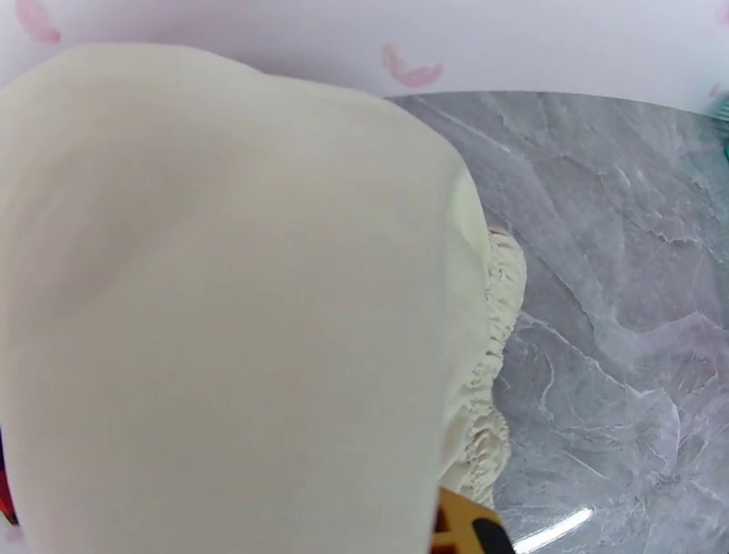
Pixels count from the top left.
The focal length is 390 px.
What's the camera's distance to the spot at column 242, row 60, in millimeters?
206 millimeters
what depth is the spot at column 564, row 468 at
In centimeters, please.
23.2 centimeters
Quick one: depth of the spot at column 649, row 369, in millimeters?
251 millimeters
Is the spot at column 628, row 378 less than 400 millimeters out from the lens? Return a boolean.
True
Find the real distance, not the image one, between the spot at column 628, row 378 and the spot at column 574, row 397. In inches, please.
2.5 inches
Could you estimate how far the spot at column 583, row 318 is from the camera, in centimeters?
25.5 centimeters
